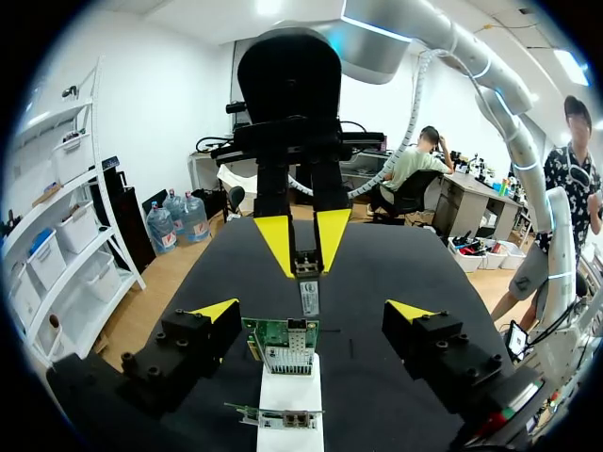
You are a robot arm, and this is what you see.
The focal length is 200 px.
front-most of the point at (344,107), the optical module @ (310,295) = The optical module @ (310,295)
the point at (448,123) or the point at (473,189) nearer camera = The point at (473,189)
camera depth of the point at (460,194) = 1.4 m
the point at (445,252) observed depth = 0.5 m
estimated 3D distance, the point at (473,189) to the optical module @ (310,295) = 2.0 m
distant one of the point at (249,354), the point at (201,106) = The point at (201,106)
